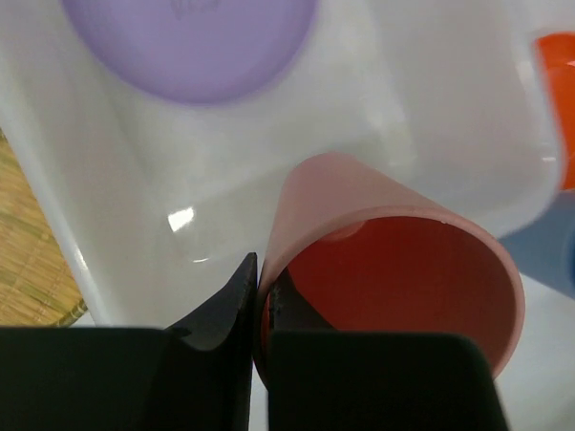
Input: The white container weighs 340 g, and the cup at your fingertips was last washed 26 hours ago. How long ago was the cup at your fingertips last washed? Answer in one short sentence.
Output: It was last washed 26 hours ago.
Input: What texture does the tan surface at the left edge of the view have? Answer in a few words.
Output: Woven, like a straw mat
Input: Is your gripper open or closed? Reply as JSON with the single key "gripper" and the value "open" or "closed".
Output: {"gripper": "closed"}
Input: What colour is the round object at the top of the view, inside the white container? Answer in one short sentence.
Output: The round object is purple.
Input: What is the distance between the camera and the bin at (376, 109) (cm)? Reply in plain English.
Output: Judging by eye, the bin at (376, 109) is 35.0 centimeters from the camera.
